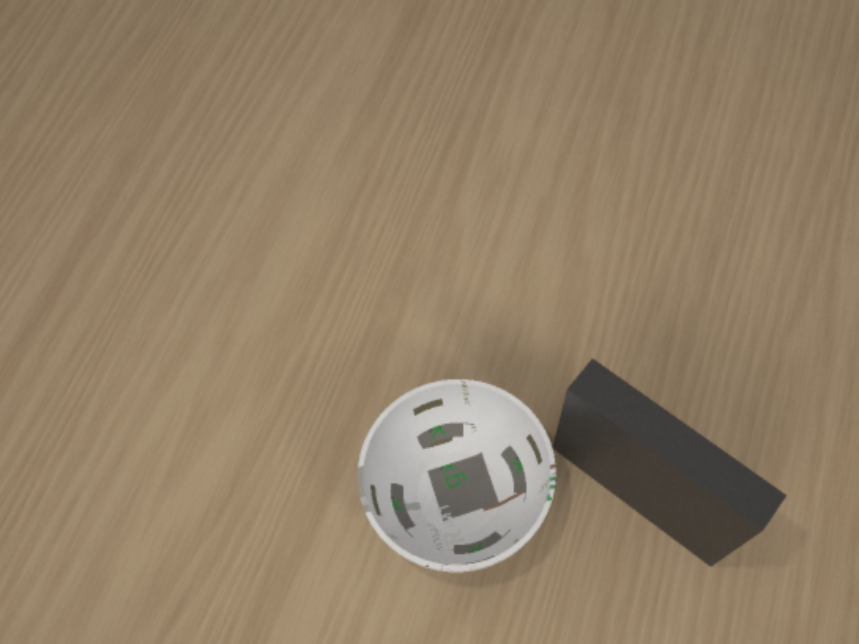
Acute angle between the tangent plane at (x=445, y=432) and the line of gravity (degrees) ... 43
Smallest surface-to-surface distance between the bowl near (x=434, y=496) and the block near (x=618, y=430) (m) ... 0.009
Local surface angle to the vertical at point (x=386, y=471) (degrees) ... 34
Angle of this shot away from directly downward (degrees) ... 27
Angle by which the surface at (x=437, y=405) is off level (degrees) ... 67
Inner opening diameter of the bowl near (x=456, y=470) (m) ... 0.097
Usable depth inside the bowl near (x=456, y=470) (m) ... 0.044
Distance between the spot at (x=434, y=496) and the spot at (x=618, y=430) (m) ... 0.125
